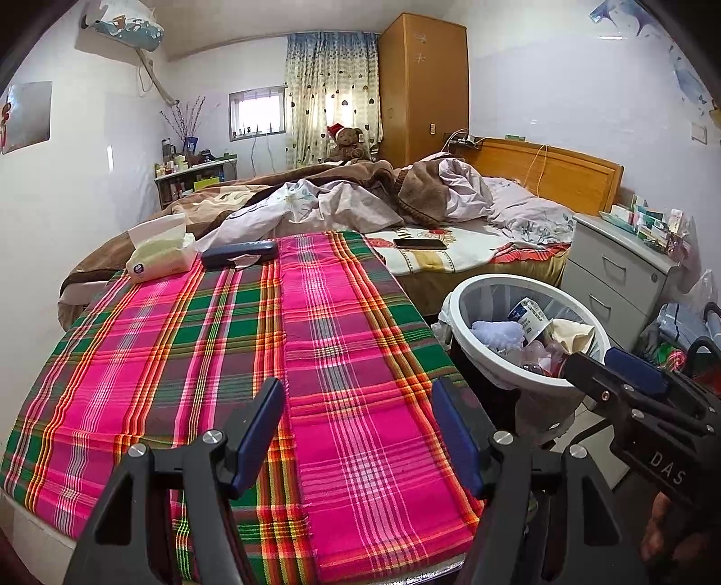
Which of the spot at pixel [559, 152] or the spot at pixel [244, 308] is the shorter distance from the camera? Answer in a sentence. Of the spot at pixel [559, 152] and the spot at pixel [244, 308], the shallower in depth is the spot at pixel [244, 308].
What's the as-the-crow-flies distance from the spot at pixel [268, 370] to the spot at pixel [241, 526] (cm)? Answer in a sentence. The real-world distance between the spot at pixel [268, 370] and the spot at pixel [241, 526] is approximately 15.2cm.
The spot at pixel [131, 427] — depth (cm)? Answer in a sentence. The spot at pixel [131, 427] lies at roughly 17.9cm from the camera.
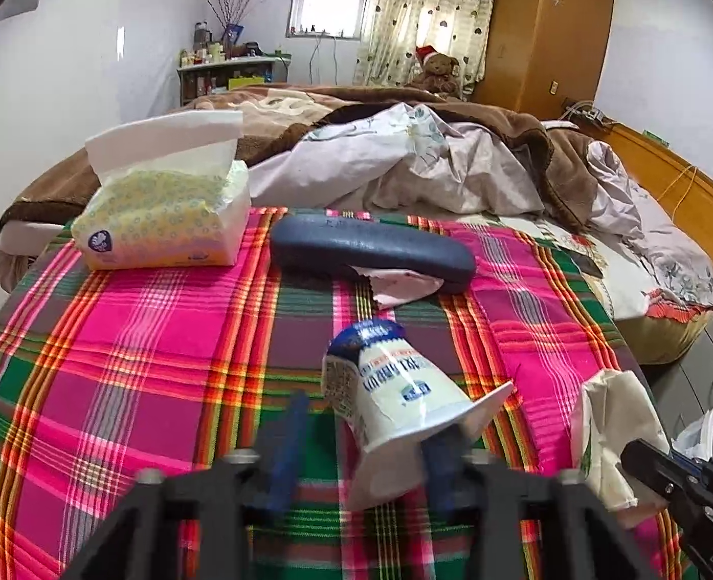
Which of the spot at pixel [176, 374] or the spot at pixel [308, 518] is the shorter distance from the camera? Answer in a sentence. Of the spot at pixel [176, 374] and the spot at pixel [308, 518], the shallower in depth is the spot at pixel [308, 518].
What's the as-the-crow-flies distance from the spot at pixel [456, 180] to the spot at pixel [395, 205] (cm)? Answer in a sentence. The real-world distance between the spot at pixel [456, 180] and the spot at pixel [395, 205] is approximately 13.2cm.
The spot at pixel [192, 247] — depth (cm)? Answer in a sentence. The spot at pixel [192, 247] lies at roughly 19.6cm from the camera.
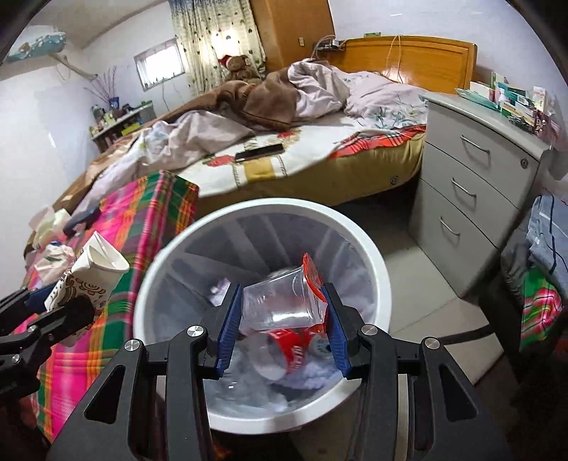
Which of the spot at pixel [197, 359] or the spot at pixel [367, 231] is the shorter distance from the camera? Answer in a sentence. Of the spot at pixel [197, 359] and the spot at pixel [367, 231], the shallower in depth is the spot at pixel [197, 359].
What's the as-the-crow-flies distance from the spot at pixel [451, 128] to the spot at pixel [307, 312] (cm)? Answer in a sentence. The real-world distance between the spot at pixel [451, 128] and the spot at pixel [307, 312] is approximately 64.3cm.
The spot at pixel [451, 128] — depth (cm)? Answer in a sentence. The spot at pixel [451, 128] lies at roughly 40.5cm from the camera.
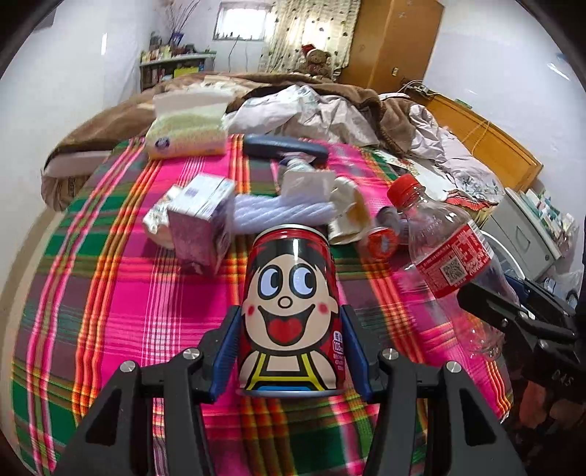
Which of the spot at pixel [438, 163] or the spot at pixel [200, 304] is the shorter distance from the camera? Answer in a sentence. Of the spot at pixel [438, 163] and the spot at pixel [200, 304], the shallower in depth is the spot at pixel [200, 304].
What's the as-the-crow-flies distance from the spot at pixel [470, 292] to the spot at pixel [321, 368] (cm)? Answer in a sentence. The real-world distance between the spot at pixel [470, 292] and the spot at pixel [321, 368] is approximately 10.4cm.
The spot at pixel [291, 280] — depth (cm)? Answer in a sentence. The spot at pixel [291, 280] lies at roughly 10.0cm from the camera.
